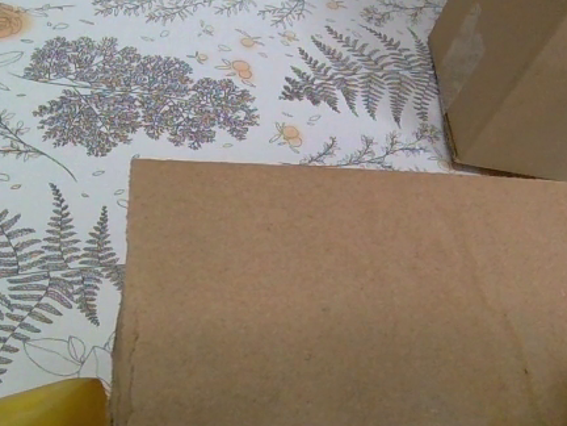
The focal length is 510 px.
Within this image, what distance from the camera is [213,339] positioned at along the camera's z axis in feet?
0.28

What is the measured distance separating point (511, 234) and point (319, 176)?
42 mm

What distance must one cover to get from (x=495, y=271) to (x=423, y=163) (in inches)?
9.57

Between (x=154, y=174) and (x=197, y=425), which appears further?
(x=154, y=174)

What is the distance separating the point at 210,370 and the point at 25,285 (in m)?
0.19

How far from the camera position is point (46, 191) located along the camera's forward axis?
0.875 ft

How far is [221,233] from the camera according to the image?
9.6cm

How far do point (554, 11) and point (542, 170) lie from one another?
0.12 meters

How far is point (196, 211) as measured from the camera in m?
0.10

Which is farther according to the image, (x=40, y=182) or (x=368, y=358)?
(x=40, y=182)

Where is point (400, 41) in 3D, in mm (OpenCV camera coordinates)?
(93, -135, 395)

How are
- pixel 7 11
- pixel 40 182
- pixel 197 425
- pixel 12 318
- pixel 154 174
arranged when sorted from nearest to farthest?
pixel 197 425, pixel 154 174, pixel 12 318, pixel 40 182, pixel 7 11

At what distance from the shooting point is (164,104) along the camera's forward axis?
1.020 feet

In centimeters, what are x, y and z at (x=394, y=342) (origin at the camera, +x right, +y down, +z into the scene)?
(1.9, 2.2, 8.7)

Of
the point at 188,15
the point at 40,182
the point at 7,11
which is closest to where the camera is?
the point at 40,182

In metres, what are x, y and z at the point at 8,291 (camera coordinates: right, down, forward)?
(-0.120, 0.034, 0.238)

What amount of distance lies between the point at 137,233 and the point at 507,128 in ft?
0.87

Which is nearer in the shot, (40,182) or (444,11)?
(40,182)

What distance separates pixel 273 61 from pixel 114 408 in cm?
30.3

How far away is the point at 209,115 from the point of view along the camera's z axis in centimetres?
31.4

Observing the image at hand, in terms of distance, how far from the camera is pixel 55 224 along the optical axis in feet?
0.85

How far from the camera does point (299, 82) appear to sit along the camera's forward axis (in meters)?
0.35

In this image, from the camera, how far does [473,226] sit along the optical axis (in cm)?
10.1
